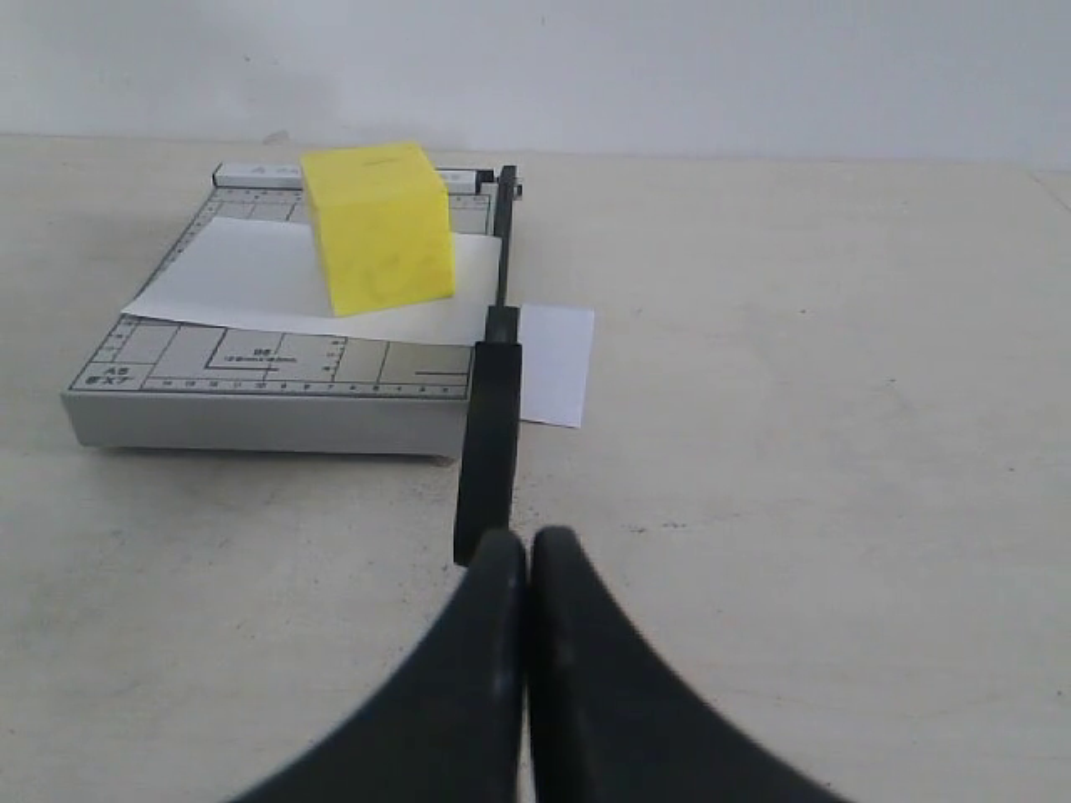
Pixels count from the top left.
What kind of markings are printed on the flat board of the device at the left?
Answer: Ruler scales and paper-size lines
Width across the yellow cube located at 380,226, please.
Answer: 2.5 inches.
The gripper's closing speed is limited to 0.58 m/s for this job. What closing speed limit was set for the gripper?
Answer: 0.58 m/s
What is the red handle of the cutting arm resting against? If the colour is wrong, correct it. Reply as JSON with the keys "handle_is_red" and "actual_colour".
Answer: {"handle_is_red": false, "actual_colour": "black"}
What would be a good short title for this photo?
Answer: Yellow cube on a paper cutter
Out of the paper located at 236,276 and the cutter blade located at 494,358, which one is the farther away?
Answer: The paper.
